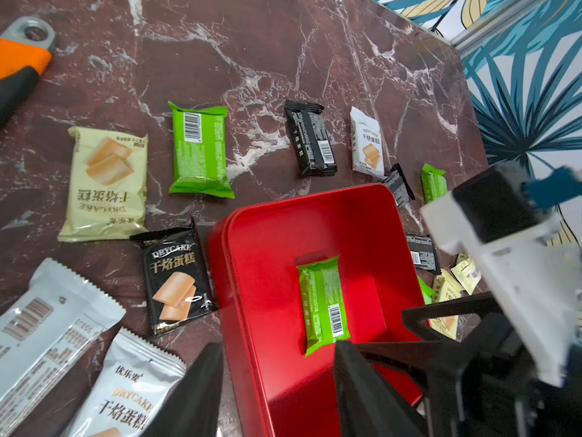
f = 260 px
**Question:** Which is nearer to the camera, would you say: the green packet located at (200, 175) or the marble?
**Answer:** the green packet

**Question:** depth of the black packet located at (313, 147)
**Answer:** around 28.5 centimeters

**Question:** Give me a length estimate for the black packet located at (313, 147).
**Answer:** around 8.3 centimeters

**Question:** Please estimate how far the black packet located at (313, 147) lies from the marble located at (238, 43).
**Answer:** around 13.5 centimeters

